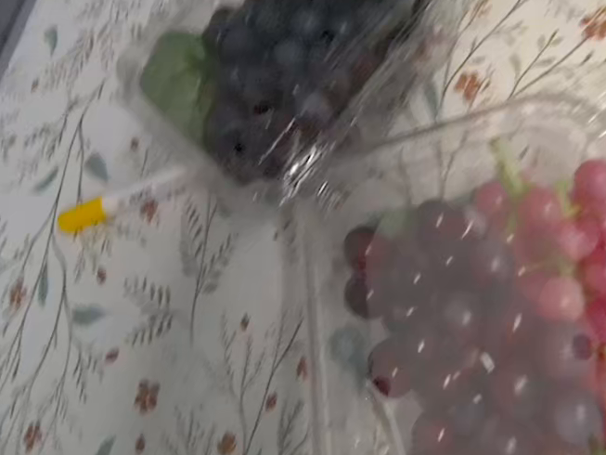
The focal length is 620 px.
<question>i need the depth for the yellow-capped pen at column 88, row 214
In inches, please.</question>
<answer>17.1 inches</answer>
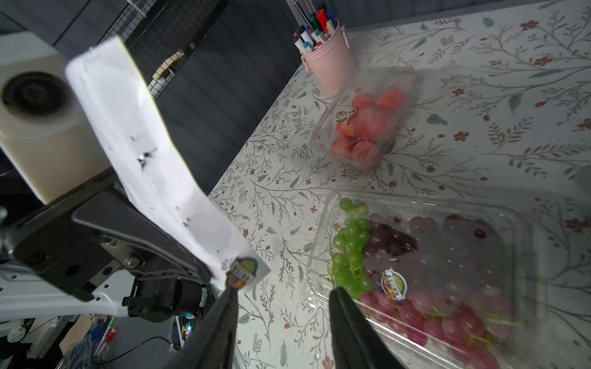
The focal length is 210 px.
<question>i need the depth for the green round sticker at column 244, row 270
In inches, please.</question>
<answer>4.2 inches</answer>
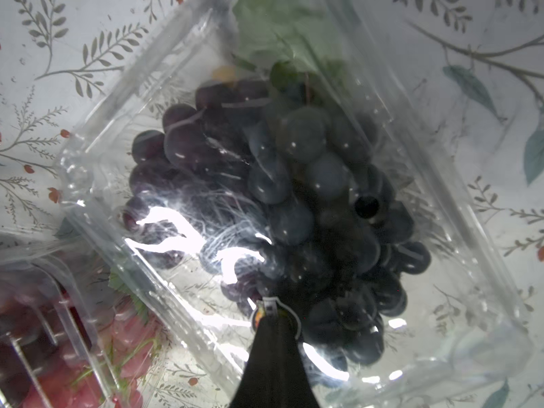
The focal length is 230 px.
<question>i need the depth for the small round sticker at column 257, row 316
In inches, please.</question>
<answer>3.7 inches</answer>
